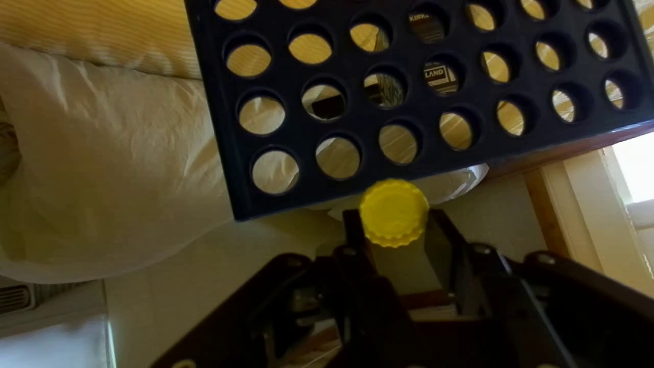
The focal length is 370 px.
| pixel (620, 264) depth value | 162.6 cm. |
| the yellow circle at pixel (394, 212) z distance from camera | 16.8 cm. |
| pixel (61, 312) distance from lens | 105.7 cm. |
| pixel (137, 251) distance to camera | 51.6 cm. |
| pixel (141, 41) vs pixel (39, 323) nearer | Pixel (141, 41). |
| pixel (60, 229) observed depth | 43.1 cm. |
